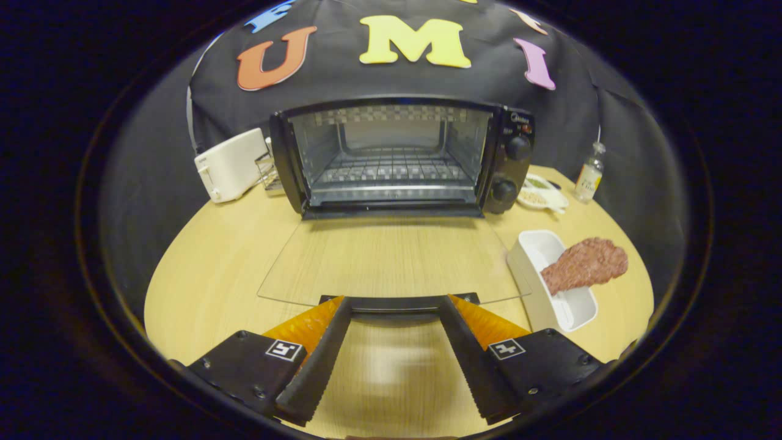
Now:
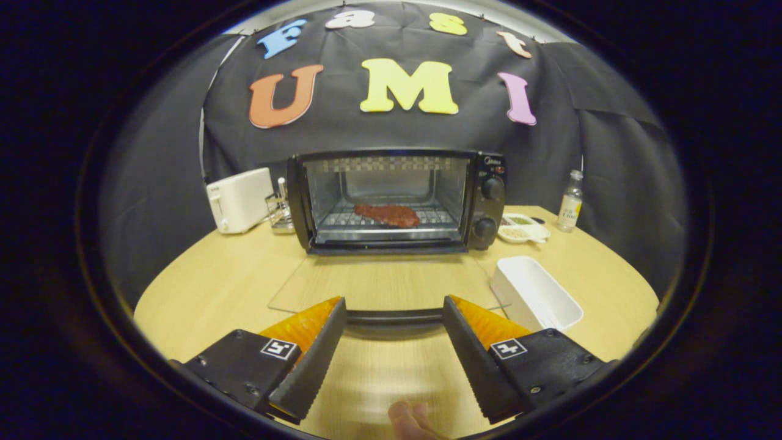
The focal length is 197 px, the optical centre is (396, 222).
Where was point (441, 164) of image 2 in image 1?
[455, 115]
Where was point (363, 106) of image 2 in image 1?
[363, 58]
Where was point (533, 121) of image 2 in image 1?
[552, 86]
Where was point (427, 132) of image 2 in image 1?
[437, 85]
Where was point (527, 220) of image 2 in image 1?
[544, 184]
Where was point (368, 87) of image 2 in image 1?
[368, 40]
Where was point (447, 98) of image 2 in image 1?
[458, 52]
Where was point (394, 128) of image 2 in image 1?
[399, 80]
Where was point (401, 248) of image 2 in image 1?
[408, 209]
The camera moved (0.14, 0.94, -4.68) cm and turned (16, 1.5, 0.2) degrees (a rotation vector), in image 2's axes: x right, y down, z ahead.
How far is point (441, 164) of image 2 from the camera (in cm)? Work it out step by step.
Same point in image 1: (455, 115)
Lens distortion: too large to triangulate
Estimated depth ≈ 30.7 cm
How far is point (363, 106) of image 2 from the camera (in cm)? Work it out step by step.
Same point in image 1: (363, 58)
Lens distortion: too large to triangulate
Estimated depth ≈ 56.3 cm
